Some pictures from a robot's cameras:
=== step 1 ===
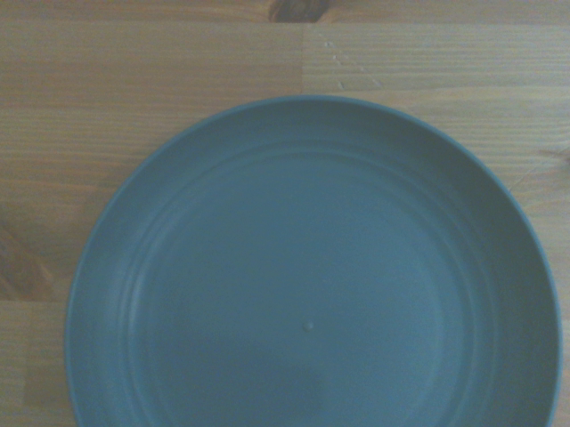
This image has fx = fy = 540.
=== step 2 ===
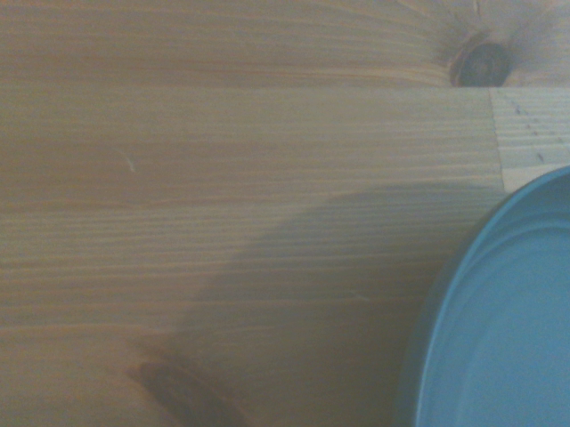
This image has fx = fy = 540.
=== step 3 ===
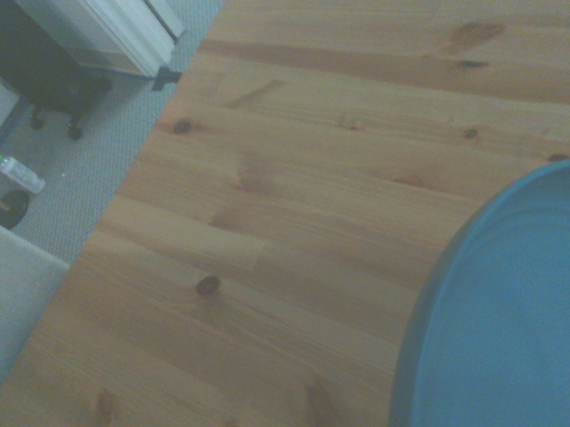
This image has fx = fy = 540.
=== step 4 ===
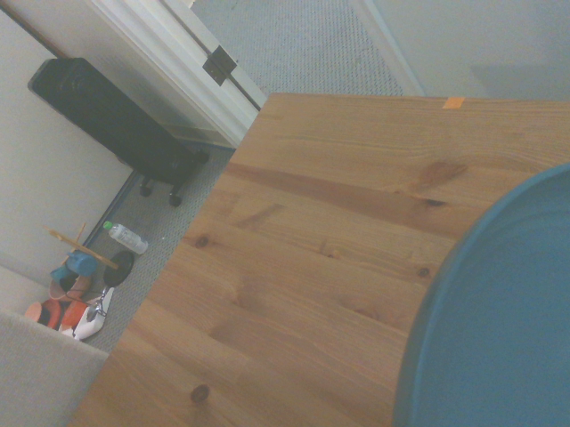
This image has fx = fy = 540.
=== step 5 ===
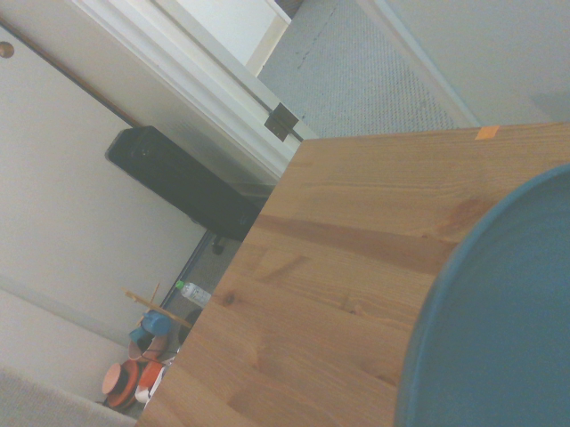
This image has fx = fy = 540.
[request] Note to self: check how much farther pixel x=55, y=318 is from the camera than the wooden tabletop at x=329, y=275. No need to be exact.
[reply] About 1.65 m
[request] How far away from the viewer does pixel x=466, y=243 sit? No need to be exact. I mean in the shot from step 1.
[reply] About 0.24 m
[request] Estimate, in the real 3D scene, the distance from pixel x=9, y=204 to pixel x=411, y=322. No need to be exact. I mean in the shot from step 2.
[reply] About 0.16 m
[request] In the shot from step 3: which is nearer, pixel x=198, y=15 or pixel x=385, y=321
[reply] Pixel x=385, y=321
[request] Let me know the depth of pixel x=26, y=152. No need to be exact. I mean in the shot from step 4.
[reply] About 2.20 m
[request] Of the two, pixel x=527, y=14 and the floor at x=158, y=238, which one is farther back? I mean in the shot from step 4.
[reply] The floor at x=158, y=238
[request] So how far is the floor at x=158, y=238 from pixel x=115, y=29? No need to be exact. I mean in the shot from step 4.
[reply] About 0.85 m
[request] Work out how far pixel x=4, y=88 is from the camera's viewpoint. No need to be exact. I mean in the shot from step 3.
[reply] About 2.25 m
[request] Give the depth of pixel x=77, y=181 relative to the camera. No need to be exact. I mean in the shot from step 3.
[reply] About 1.96 m
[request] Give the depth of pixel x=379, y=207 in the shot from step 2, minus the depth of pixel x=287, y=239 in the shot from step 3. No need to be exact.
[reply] -0.30 m
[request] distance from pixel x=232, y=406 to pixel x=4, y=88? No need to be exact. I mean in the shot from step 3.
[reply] About 2.20 m
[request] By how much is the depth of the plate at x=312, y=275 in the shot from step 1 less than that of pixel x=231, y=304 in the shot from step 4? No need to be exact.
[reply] 0.40 m
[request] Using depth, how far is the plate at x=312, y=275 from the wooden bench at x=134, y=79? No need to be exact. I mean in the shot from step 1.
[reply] About 0.13 m
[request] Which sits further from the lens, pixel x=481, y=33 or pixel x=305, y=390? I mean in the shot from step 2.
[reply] Pixel x=481, y=33
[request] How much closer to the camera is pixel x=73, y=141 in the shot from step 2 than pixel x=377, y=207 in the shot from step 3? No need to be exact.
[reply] 0.30 m
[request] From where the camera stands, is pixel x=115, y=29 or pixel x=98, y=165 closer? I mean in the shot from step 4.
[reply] Pixel x=115, y=29
